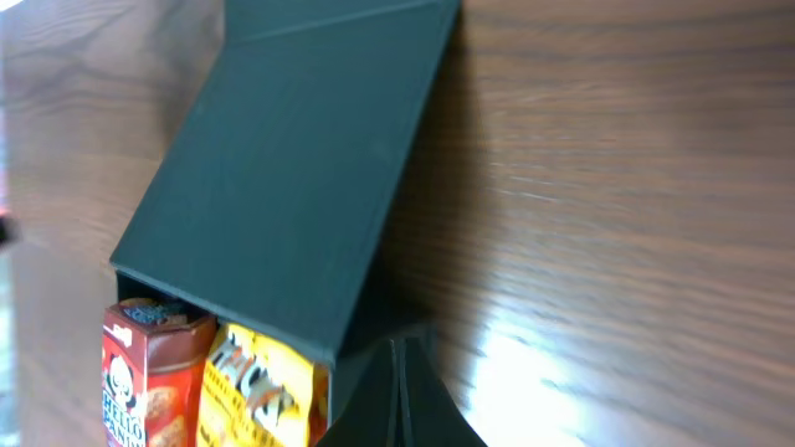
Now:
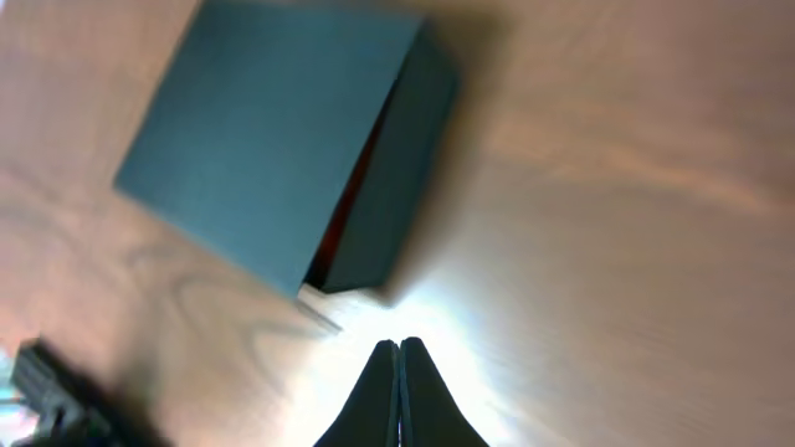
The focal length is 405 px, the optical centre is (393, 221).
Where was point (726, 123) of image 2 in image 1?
out of view
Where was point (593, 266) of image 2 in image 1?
out of view
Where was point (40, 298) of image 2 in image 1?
out of view
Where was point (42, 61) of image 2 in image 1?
[41, 261]
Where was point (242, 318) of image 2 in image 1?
out of view
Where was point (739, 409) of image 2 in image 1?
out of view
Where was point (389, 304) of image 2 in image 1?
out of view
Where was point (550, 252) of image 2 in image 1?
out of view
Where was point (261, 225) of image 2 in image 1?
out of view
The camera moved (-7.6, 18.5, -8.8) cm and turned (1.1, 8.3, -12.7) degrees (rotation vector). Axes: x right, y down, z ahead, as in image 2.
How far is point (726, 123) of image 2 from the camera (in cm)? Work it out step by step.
In image 1: out of view, so can't triangulate
Estimated depth ≈ 23.3 cm
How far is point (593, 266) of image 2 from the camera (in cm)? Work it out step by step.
In image 1: out of view, so can't triangulate
Estimated depth ≈ 25.9 cm
